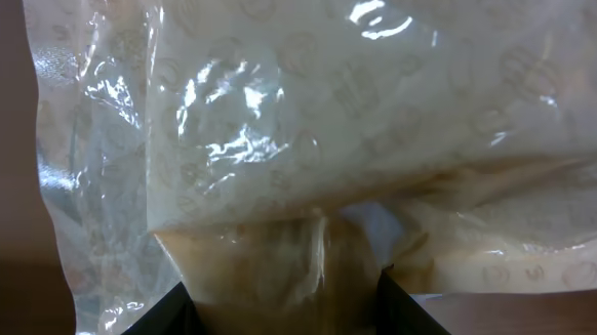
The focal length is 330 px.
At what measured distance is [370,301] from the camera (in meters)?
0.08

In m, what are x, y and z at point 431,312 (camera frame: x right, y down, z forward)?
(0.105, 0.115, 0.265)

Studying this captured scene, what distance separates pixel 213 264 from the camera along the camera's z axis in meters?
0.08

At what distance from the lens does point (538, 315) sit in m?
0.22

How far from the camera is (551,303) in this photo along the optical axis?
216 millimetres

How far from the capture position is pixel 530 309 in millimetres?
222

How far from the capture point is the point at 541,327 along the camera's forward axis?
0.708ft

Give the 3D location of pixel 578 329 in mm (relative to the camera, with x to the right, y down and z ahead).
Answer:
(168, 98, 204)

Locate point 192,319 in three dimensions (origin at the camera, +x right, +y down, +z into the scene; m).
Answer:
(-0.024, 0.034, 0.074)

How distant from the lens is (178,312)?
0.224 ft

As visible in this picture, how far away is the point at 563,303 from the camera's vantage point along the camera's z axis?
0.21 m

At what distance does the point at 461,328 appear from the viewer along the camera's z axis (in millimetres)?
248
